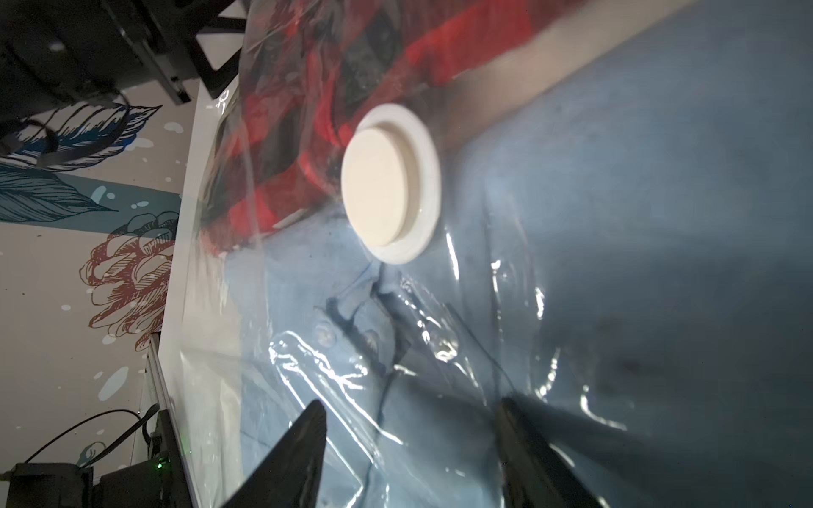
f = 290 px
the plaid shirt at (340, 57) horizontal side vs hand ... Left
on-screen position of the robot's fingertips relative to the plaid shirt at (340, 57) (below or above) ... Below
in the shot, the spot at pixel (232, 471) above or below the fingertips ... Below
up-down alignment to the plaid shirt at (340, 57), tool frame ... Up 10.6 centimetres
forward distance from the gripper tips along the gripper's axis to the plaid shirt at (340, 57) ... 10.8 centimetres
